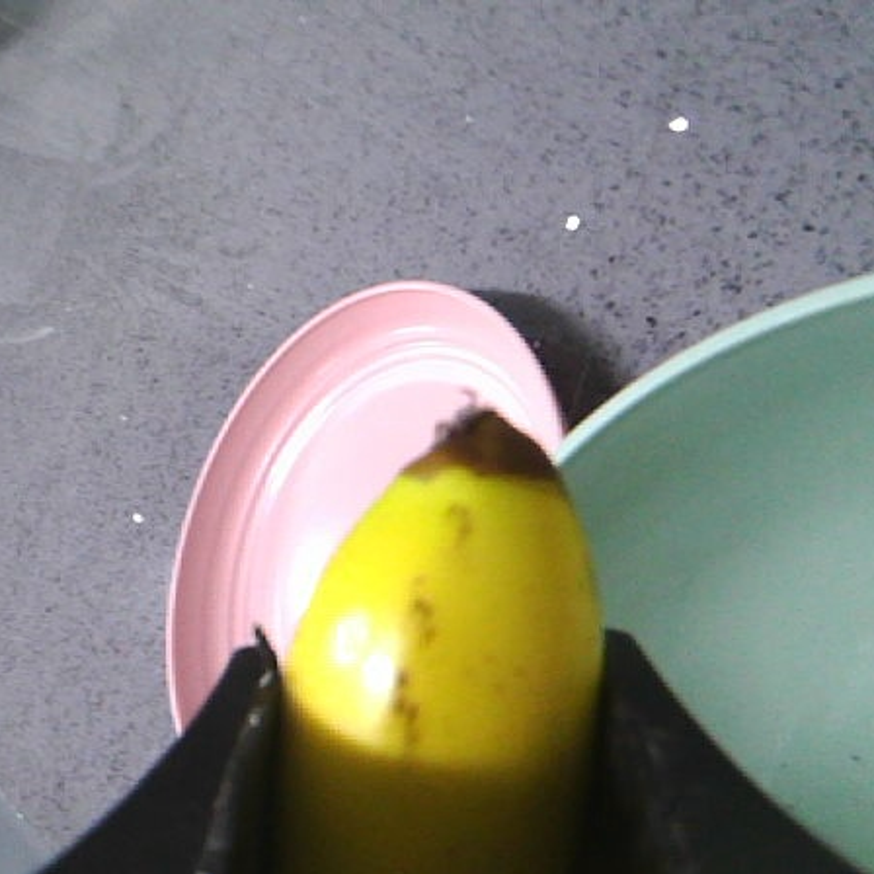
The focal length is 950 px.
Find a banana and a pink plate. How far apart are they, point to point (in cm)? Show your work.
Banana: at (437, 720), depth ≈ 8.6 cm
Pink plate: at (352, 398), depth ≈ 36.6 cm
Difference in the image plane ≈ 4.8 cm
Depth difference = 36.6 − 8.6 = 28.0 cm
Total distance = √(difference in the image plane² + depth difference²) = √(4.8² + 28.0²) = 28.4 cm
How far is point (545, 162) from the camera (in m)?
0.342
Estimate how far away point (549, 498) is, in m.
0.098
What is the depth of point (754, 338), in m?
0.155
